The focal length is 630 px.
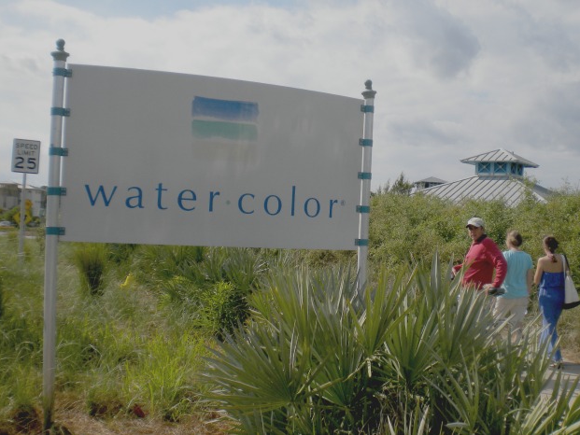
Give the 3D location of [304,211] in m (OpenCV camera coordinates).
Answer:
(0.13, -0.05, 5.53)

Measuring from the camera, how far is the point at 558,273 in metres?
7.63

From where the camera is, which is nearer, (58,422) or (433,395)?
(433,395)

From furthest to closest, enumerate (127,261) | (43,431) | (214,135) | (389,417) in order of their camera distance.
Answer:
(127,261)
(214,135)
(43,431)
(389,417)

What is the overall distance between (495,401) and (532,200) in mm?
9338

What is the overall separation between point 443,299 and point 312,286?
2.95 ft

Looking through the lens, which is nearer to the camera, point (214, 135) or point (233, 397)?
point (233, 397)

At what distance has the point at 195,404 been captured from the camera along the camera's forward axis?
465 centimetres

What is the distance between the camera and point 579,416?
295 cm

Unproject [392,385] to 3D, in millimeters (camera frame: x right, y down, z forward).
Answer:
(552, 906, 3391)

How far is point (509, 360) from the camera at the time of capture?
334cm

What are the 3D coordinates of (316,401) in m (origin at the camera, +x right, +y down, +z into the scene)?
(0.14, 1.00, 3.41)

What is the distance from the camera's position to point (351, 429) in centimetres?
329

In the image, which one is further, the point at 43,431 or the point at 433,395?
the point at 43,431

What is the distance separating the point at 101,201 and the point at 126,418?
1647 millimetres

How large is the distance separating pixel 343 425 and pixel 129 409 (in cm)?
198

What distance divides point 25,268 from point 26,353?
69.8 inches

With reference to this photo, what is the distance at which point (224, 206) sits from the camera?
5254mm

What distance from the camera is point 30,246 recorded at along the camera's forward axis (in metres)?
10.1

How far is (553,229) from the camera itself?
10508 millimetres

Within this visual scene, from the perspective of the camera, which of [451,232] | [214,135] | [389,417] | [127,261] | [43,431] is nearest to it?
[389,417]

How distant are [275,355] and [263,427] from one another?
38 centimetres

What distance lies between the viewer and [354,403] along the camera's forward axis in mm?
3379
